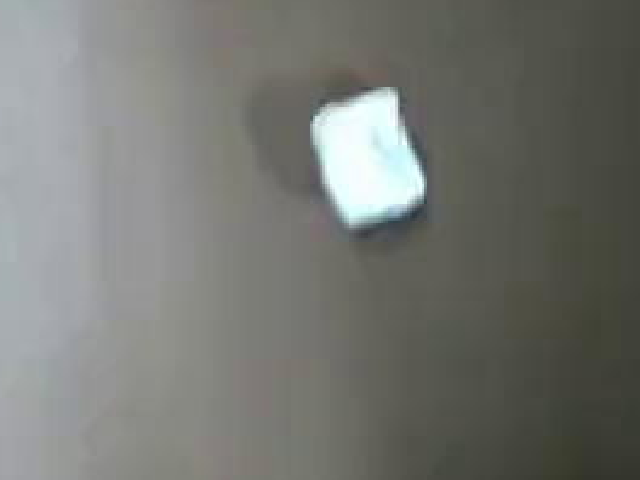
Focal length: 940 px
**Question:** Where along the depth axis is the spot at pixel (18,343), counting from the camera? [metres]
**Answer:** 0.357 metres

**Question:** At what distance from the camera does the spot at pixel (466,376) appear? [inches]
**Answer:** 15.2 inches

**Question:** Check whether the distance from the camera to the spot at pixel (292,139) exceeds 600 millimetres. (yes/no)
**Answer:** no

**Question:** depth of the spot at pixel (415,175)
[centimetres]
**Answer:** 34.3 centimetres

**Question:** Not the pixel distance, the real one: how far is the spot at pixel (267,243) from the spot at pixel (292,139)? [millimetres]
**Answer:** 41 millimetres

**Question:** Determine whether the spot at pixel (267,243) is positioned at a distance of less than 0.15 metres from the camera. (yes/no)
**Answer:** no

